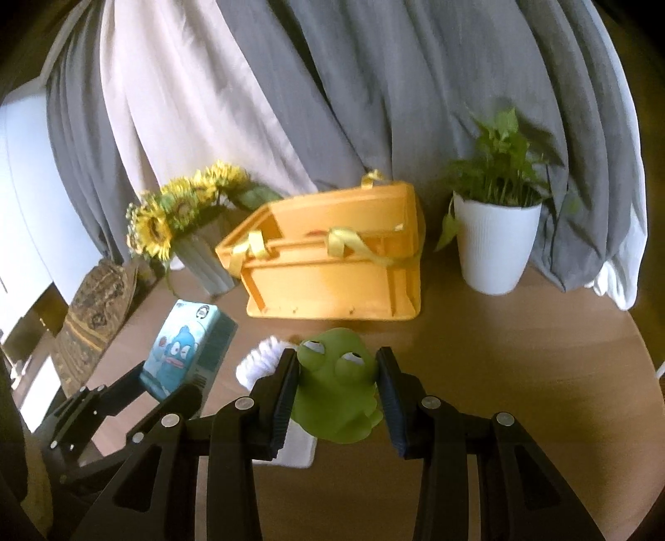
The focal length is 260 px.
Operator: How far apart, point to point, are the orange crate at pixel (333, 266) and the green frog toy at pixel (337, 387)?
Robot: Roughly 24.5 cm.
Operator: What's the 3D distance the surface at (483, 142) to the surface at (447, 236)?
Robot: Roughly 13.6 cm.
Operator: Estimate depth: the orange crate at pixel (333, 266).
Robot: Roughly 33.3 cm.
